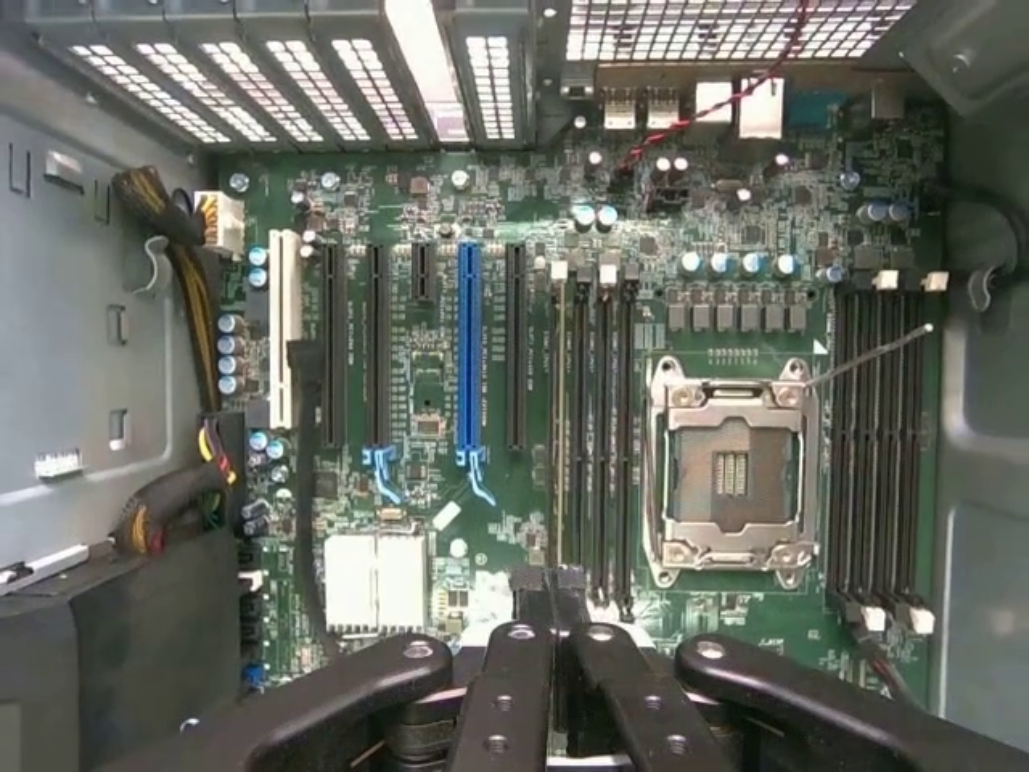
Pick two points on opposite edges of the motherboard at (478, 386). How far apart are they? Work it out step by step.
Actual size ≈ 31.7 cm
Opposite edges: (222, 381), (938, 397)
Size in the image = √((938 - 222)² + (397 - 381)²) = 716 px
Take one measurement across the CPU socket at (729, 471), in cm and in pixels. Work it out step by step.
Actual size ≈ 8.3 cm
Opposite edges: (727, 568), (732, 380)
Size in the image = √((732 - 727)² + (568 - 380)²) = 188 px
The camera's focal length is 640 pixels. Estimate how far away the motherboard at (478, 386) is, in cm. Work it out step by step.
Distance = focal length · actual size / size in the image = 640 · 31.7 / 716 = 28.3 cm
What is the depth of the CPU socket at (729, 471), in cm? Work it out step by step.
Distance = focal length · actual size / size in the image = 640 · 8.3 / 188 = 28.3 cm
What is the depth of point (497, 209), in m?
0.28
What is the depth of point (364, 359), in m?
0.29
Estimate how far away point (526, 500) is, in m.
0.29
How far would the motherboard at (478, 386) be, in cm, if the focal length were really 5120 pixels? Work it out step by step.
Distance = focal length · actual size / size in the image = 5120 · 31.7 / 716 = 226.7 cm
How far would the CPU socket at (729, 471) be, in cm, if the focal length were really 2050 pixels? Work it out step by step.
Distance = focal length · actual size / size in the image = 2050 · 8.3 / 188 = 90.5 cm
